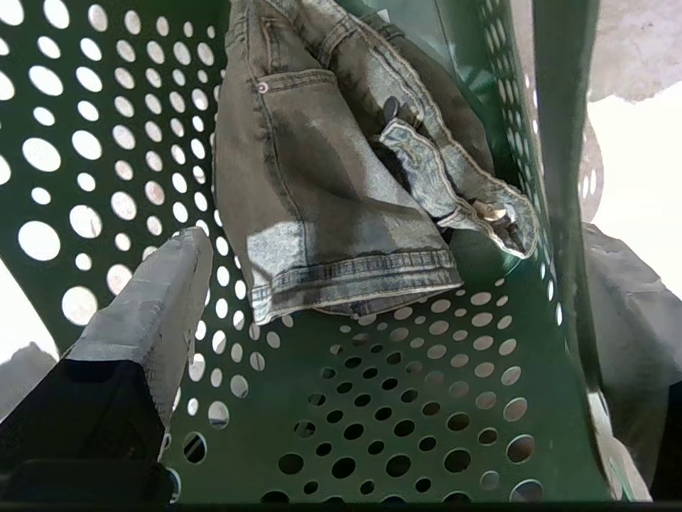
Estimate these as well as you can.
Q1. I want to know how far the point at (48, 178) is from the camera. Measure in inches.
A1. 6.1 in

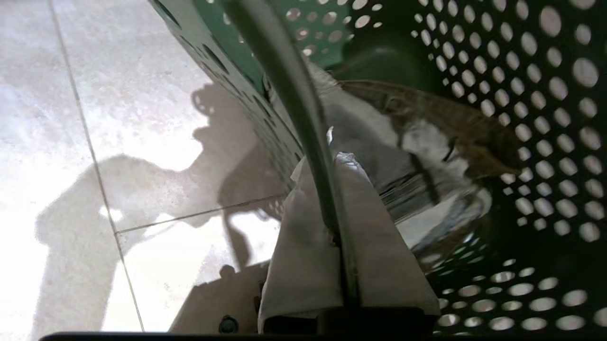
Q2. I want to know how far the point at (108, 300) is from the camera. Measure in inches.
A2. 19.4 in

